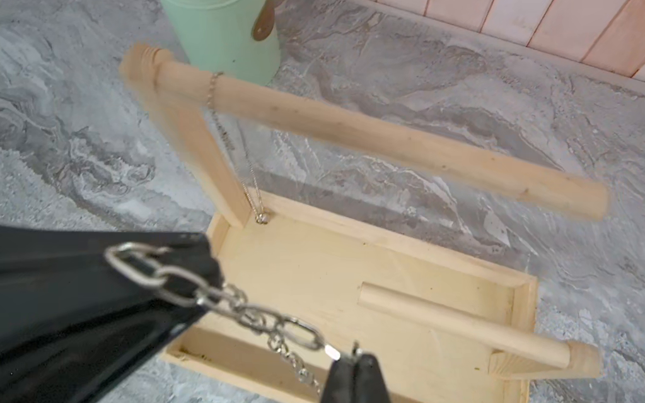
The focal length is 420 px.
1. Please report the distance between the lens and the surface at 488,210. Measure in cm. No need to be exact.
44 centimetres, roughly.
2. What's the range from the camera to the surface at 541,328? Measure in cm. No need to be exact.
I'd estimate 41 centimetres.
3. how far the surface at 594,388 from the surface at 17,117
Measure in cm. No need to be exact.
The distance is about 65 centimetres.
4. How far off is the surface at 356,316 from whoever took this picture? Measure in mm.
The surface at 356,316 sits about 418 millimetres away.
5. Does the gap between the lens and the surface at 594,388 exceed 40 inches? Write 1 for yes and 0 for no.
0
